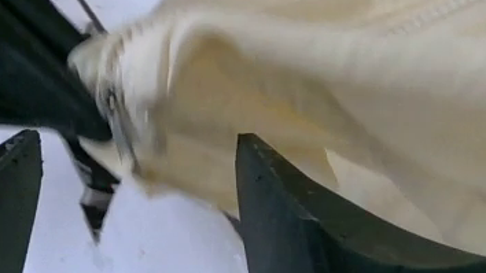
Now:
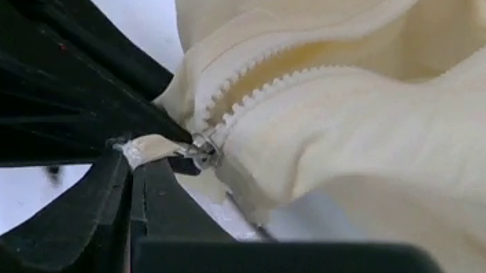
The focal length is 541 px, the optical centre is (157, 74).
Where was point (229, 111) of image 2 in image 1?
moved
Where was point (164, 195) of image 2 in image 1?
on the gripper
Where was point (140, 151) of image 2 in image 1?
moved
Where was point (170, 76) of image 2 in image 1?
moved
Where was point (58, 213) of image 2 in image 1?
on the gripper
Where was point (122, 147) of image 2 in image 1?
moved
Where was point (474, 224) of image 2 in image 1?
out of view
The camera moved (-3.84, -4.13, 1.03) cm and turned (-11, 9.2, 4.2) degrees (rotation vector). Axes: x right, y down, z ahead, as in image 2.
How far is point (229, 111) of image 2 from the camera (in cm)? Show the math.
Same point in image 1: it moved, so can't triangulate
Depth ≈ 16.2 cm
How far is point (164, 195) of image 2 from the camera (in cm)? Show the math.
Same point in image 1: it moves with the camera, so can't triangulate
Depth ≈ 9.7 cm
